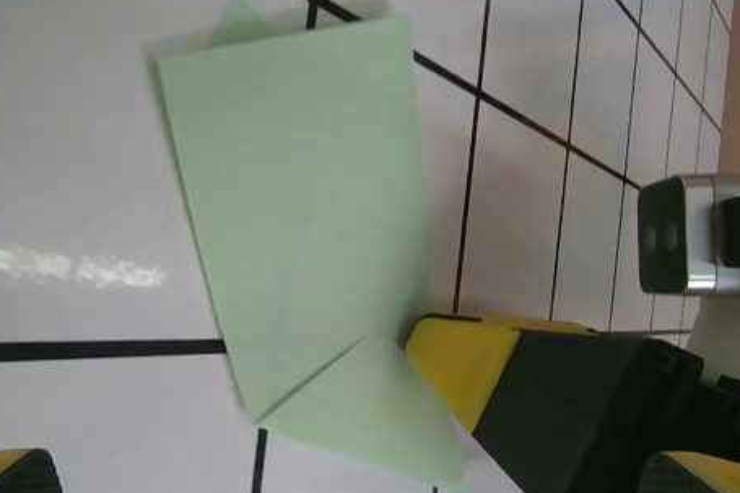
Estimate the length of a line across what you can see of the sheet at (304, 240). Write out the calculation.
True size ≈ 12.7 cm
Endpoints: (279, 34), (331, 450)
Size in pixels = √((331 − 279)² + (450 − 34)²) = 419 px
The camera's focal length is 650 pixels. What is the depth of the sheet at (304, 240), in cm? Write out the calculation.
Depth = focal length × true size ÷ size in pixels = 650 × 12.7 ÷ 419 = 19.7 cm
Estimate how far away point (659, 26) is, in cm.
45.2
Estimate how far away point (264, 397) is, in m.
0.18
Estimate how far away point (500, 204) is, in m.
0.28
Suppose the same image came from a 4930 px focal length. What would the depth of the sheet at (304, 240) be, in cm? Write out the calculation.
Depth = focal length × true size ÷ size in pixels = 4930 × 12.7 ÷ 419 = 149.4 cm
